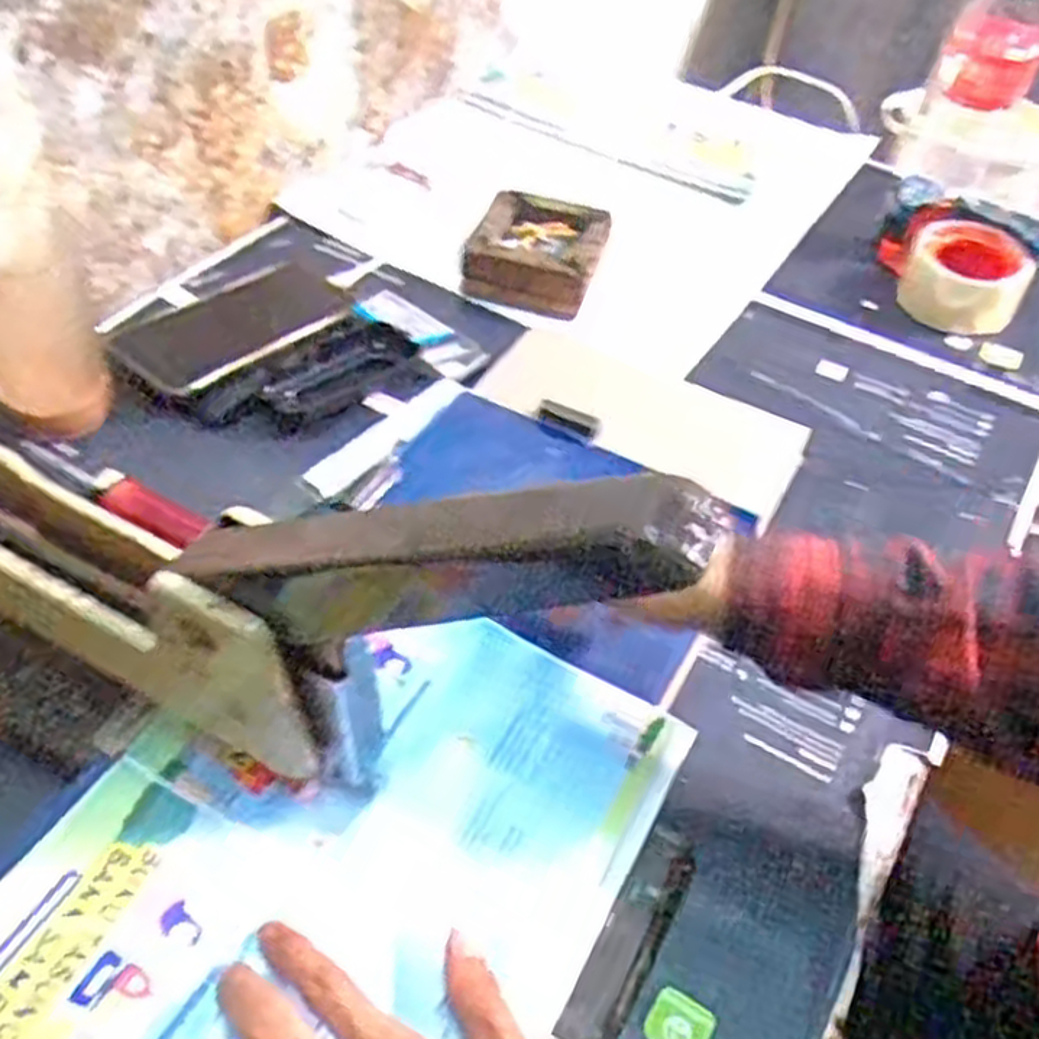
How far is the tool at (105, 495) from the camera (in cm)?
58.8
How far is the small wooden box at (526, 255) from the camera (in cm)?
75.8
